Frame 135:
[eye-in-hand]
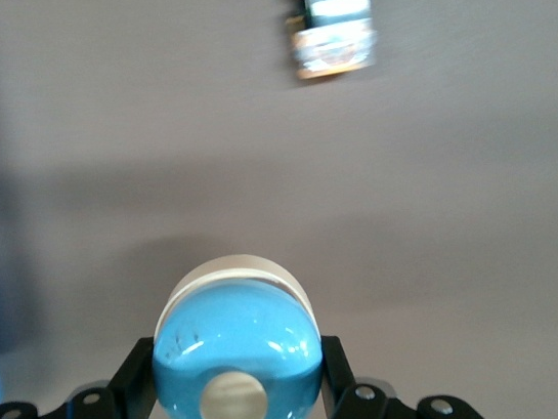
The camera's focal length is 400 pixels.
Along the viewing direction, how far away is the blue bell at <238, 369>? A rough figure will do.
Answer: about 5 inches
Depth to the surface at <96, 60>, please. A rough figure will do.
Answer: about 8 inches
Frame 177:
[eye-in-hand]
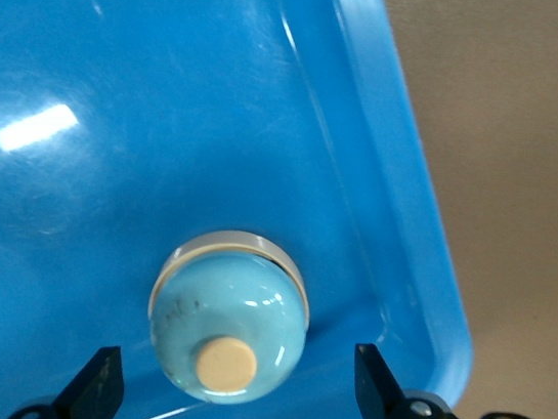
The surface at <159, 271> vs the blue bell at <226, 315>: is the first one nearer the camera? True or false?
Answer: false
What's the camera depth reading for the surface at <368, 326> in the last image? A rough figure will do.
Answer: about 7 inches
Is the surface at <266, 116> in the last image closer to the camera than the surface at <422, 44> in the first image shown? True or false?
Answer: true
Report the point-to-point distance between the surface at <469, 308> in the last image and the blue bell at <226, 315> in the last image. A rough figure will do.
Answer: about 5 inches
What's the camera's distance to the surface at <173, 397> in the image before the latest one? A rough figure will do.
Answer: about 5 inches
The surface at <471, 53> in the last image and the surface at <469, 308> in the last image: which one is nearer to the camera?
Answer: the surface at <471, 53> in the last image
